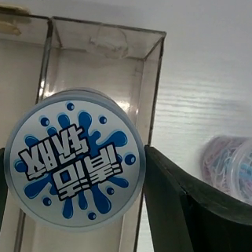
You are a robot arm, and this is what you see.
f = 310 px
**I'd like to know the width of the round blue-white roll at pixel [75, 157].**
Approximately 6.3 cm.

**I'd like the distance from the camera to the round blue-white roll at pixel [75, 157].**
Approximately 13.9 cm.

